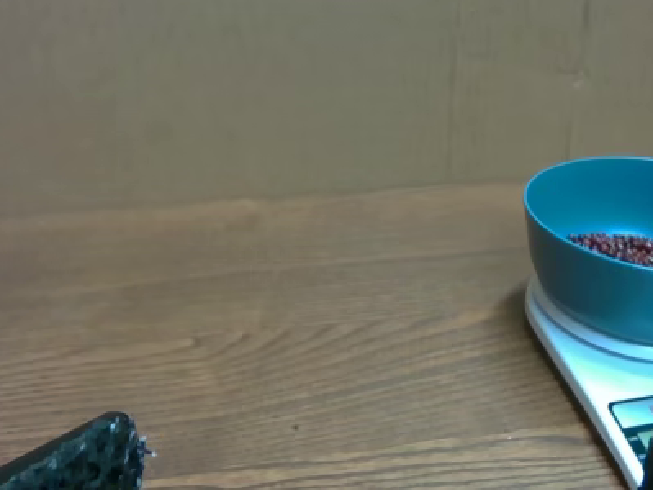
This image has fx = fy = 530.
Going by depth from the camera, is the point at <589, 9> the nearer one relative to the point at <64, 389>? True or false?

false

closest to cam between the point at <144, 122> and the point at <51, 364>? Reply in plain English.

I'd say the point at <51, 364>.

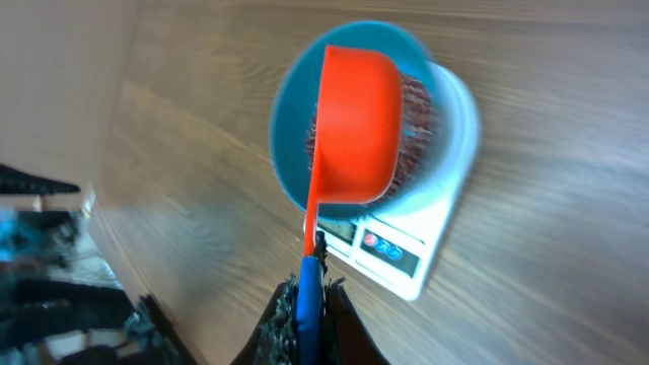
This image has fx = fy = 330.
Going by depth from the camera, is the point at <461, 51> the nearer one relative to the point at <371, 91>? True or false?

false

closest to cam between the point at <110, 184> and the point at <232, 185>? Reply in plain English.

I'd say the point at <232, 185>.

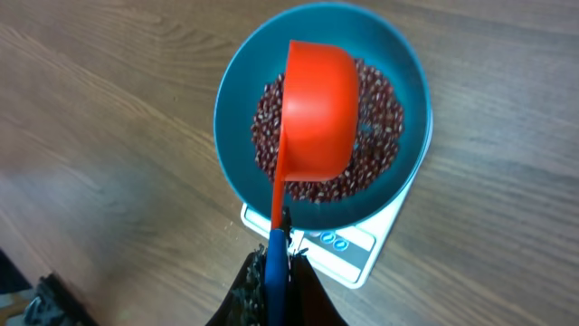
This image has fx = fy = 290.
closest to cam between the point at <532, 112> and the point at <365, 292>? Reply in plain English.

I'd say the point at <532, 112>.

